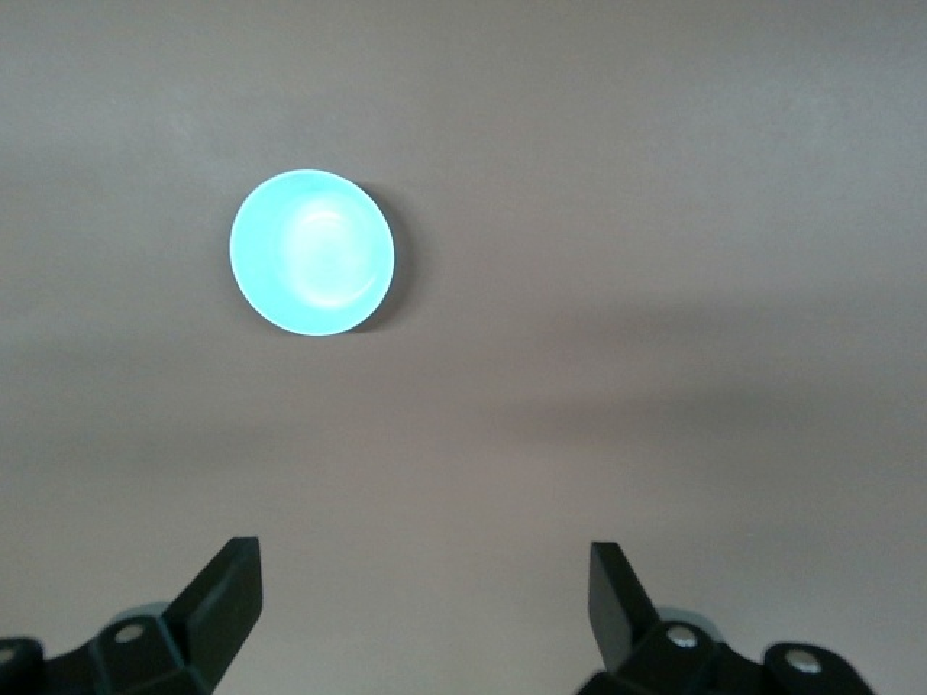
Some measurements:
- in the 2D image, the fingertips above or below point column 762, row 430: below
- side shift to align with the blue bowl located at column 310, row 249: 0.11 metres left
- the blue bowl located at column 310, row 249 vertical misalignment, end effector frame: 0.11 metres up
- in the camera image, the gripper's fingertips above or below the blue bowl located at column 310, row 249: below
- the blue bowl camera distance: 0.44 metres
